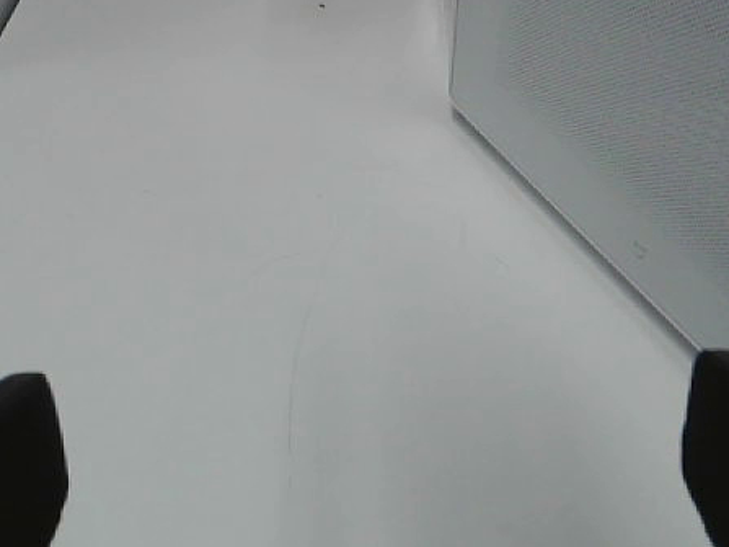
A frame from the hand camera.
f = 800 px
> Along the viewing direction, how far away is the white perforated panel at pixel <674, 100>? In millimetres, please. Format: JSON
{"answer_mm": 348}
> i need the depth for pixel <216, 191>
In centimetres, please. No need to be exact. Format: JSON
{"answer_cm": 50}
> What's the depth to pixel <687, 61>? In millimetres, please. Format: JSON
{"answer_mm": 332}
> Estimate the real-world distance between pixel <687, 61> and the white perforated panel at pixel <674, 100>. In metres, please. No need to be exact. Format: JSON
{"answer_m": 0.02}
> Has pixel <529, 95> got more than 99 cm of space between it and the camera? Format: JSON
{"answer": false}
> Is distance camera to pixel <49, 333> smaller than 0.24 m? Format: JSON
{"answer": false}
